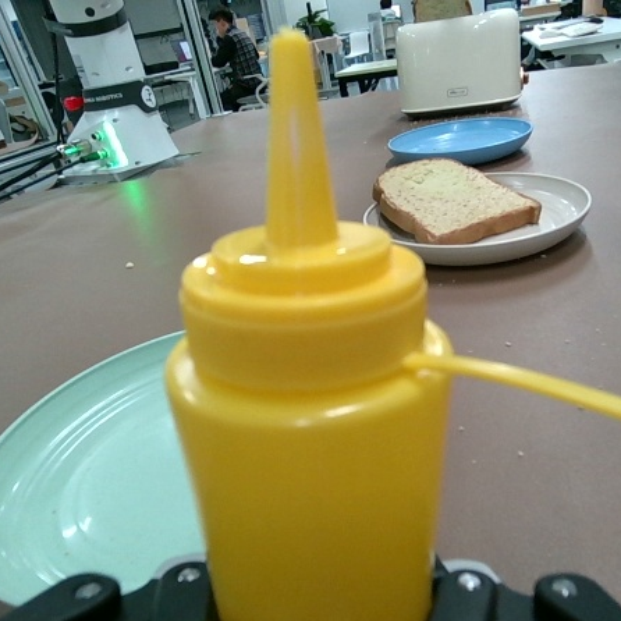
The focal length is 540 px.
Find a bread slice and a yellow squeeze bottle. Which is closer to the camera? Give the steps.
Bread slice: at (440, 201), depth: about 48.6 cm
Yellow squeeze bottle: at (313, 435), depth: about 7.7 cm
Comparison: 7.7 < 48.6
Closer: yellow squeeze bottle
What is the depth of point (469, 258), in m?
0.41
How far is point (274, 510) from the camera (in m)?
0.08
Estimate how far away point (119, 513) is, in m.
0.24
